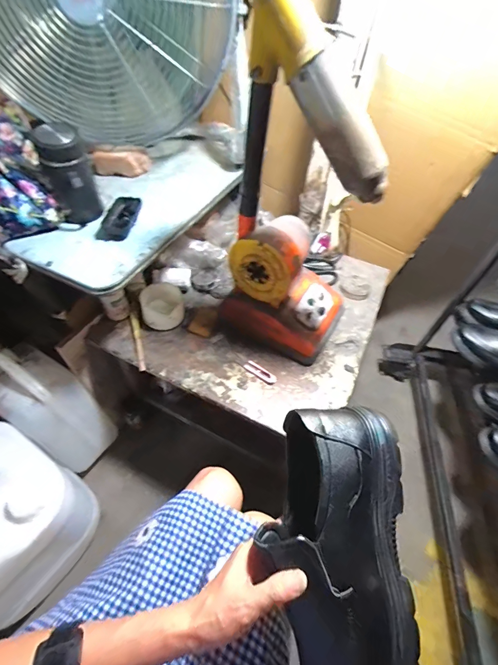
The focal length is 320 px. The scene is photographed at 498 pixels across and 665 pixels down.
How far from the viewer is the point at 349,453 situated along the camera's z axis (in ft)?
0.952

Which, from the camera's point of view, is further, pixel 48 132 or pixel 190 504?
pixel 48 132

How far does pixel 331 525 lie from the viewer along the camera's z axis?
0.891 ft

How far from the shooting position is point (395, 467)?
0.294 m

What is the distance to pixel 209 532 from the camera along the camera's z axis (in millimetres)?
443

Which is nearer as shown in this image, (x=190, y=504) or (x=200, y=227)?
(x=190, y=504)

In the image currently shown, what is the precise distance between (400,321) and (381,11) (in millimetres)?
924

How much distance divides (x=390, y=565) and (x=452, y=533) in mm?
638

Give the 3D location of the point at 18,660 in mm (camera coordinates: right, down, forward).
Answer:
(-191, 270, 265)

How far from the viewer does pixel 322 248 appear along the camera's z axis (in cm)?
86.5

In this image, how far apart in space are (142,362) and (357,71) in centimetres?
70.5

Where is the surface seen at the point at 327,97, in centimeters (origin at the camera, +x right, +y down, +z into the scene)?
(9.2, -27.5, 37.6)

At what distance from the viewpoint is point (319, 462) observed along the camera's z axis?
285mm

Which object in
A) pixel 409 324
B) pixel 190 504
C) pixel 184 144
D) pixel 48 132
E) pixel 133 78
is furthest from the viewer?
pixel 409 324

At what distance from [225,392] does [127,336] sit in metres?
0.246

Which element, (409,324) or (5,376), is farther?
(409,324)

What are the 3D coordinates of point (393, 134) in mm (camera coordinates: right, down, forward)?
(323, -444, 720)

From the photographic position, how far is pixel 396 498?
0.941 ft

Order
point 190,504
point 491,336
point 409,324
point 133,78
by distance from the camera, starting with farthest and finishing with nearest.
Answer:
point 409,324 → point 491,336 → point 133,78 → point 190,504

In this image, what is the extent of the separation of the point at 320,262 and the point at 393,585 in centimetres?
73.4

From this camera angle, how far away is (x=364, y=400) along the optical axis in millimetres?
1028

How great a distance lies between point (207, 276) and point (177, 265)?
2.98 inches

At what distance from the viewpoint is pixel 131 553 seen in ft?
1.424
